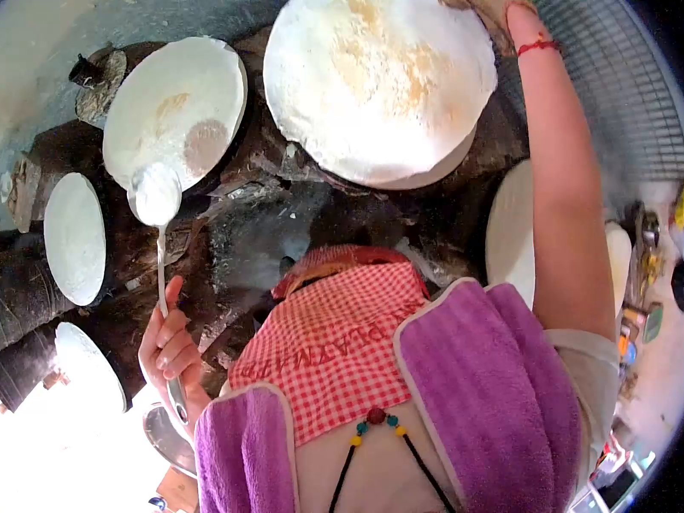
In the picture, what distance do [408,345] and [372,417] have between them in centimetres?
7.1

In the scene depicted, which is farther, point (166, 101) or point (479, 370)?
point (166, 101)

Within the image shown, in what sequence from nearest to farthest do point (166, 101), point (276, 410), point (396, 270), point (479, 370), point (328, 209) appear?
point (479, 370)
point (276, 410)
point (396, 270)
point (166, 101)
point (328, 209)

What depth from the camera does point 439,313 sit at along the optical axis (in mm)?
228

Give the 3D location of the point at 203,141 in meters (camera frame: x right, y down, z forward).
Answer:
(-0.253, -0.218, 0.408)

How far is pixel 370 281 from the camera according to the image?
314 millimetres

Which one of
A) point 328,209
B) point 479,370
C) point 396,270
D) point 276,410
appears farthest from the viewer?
point 328,209

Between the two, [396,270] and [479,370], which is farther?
[396,270]

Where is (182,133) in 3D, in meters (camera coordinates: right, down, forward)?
(-0.302, -0.240, 0.398)

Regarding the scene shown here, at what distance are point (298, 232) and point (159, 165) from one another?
1.003m

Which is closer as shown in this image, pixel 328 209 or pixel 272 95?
pixel 272 95

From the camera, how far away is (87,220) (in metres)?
0.408

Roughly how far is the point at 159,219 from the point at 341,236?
3.421ft

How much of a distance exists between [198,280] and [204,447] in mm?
1179

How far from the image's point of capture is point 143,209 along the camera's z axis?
0.309 m

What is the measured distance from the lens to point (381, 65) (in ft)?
1.037

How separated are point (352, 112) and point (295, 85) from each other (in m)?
0.114

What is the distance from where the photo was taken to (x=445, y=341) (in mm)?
204

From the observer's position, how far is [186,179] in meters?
0.423

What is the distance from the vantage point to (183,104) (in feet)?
1.258

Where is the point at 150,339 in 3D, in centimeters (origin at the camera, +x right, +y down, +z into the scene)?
(-21.8, 9.9, 23.3)

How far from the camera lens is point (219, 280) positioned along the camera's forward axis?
1284mm

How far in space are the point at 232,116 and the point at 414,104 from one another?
0.318 metres
